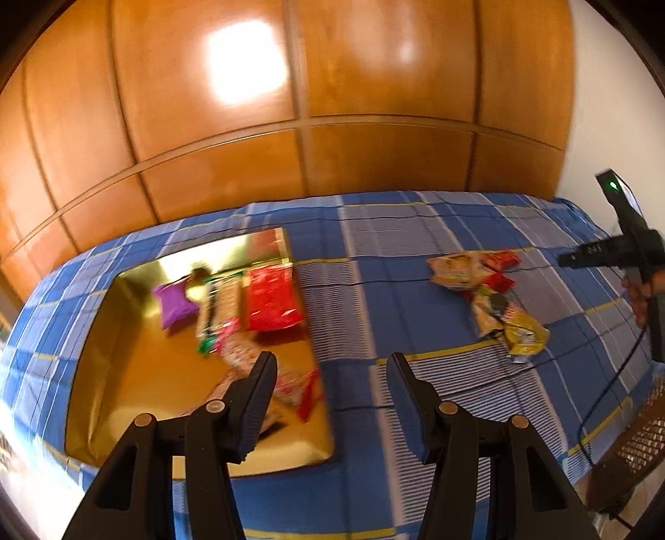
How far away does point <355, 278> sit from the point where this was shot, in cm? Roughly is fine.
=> about 32 cm
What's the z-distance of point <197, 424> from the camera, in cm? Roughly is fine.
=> about 6 cm
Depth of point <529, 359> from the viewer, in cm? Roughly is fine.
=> about 21 cm
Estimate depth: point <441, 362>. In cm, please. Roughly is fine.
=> about 23 cm
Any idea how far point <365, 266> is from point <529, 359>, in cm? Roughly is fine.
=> about 24 cm
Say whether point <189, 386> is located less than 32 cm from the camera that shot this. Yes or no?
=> yes
